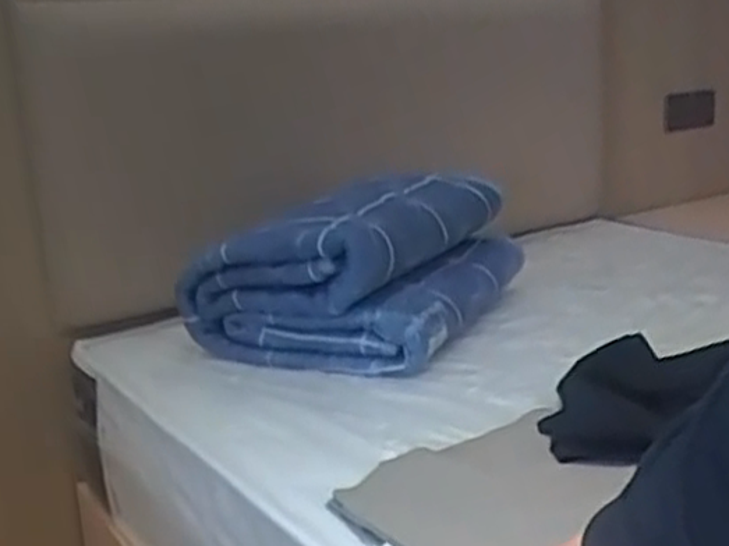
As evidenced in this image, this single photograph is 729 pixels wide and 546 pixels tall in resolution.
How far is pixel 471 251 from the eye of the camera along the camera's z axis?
140.0 cm

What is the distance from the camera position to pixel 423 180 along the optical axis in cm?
135.9

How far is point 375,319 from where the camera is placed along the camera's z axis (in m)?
1.172

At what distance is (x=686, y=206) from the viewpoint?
2.104 metres

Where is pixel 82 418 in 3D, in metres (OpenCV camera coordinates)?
(-0.394, 0.204, 1.315)

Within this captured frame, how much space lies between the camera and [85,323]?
146.9 cm

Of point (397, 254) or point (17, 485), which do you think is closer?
point (397, 254)

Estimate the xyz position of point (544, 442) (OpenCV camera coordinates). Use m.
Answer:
(0.180, 0.170, 0.942)

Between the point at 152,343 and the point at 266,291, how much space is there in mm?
237

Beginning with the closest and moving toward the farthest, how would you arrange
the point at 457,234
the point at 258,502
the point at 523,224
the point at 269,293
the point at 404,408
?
1. the point at 258,502
2. the point at 404,408
3. the point at 269,293
4. the point at 457,234
5. the point at 523,224

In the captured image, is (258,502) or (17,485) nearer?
(258,502)

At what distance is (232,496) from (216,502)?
4.1 cm

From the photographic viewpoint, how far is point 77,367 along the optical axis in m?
1.270

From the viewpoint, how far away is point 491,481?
0.888 metres

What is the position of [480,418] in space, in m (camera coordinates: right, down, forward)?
(0.127, 0.160, 1.034)

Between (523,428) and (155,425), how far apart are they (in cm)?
42.7

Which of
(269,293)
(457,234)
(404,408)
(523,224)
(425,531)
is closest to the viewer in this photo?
(425,531)

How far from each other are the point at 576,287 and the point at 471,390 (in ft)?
1.449

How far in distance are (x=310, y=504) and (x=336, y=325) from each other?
1.061 ft

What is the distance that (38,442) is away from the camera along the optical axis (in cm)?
152.7

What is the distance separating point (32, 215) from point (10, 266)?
12.6 cm

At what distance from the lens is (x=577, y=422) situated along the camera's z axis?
3.133 feet

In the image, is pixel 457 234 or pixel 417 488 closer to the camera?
pixel 417 488
